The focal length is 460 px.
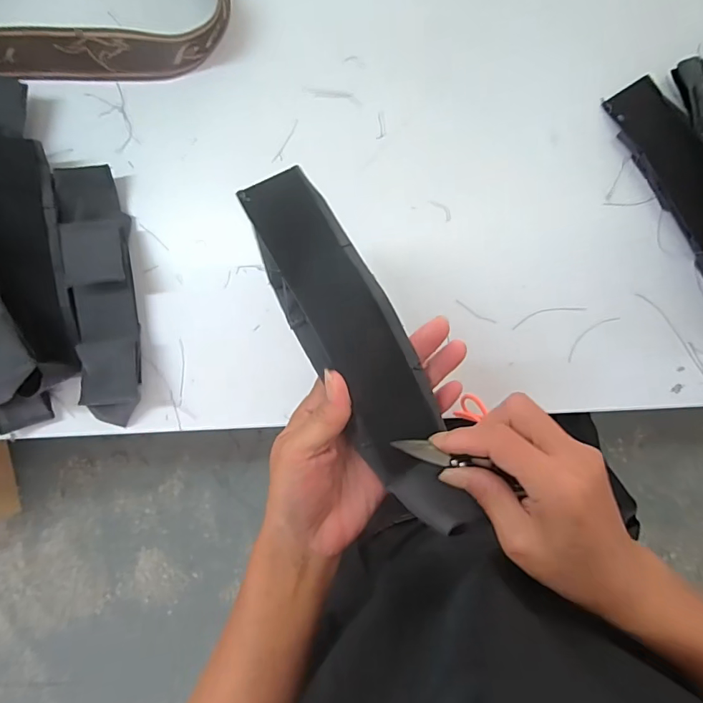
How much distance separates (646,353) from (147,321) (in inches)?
16.79

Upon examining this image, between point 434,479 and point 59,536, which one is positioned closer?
point 434,479

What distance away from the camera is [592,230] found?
382 millimetres

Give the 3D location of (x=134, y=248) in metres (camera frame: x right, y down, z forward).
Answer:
(-0.188, -0.089, 0.397)

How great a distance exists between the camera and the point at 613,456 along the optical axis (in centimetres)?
114.7

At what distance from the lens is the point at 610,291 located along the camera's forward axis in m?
0.38

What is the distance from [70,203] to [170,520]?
42.84 inches

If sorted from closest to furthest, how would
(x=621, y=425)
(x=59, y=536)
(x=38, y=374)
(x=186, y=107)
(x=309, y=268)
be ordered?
1. (x=309, y=268)
2. (x=38, y=374)
3. (x=186, y=107)
4. (x=621, y=425)
5. (x=59, y=536)

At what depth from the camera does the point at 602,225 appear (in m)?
0.38

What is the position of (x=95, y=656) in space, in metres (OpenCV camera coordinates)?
(-0.756, 0.902, 1.355)

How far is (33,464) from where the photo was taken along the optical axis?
1193 mm

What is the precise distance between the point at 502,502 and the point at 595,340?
8.14 inches

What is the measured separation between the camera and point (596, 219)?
38.2 centimetres

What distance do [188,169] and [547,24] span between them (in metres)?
0.32

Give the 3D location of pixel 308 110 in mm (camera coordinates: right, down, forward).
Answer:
(-36, -202, 385)

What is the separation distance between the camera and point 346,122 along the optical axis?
38.5 cm

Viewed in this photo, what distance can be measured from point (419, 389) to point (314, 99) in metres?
0.27

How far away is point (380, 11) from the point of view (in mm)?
374

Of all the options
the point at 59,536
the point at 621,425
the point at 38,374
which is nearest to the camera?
the point at 38,374

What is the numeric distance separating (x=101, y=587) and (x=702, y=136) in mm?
1600

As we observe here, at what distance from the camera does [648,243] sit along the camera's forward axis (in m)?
0.38

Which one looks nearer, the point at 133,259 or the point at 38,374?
the point at 38,374
